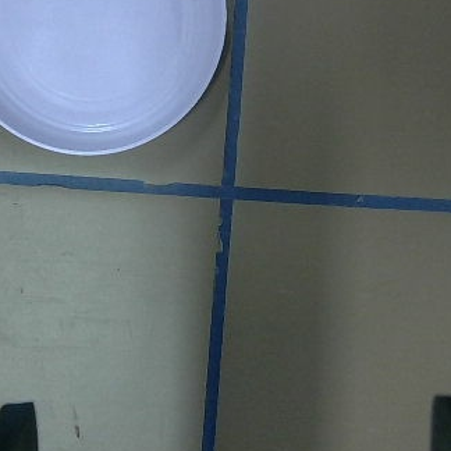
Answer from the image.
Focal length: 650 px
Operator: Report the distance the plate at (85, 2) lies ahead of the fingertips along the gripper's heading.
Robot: 339 mm
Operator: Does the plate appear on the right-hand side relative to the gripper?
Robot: Nope
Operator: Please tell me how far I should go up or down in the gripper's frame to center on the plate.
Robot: Up: 154 mm
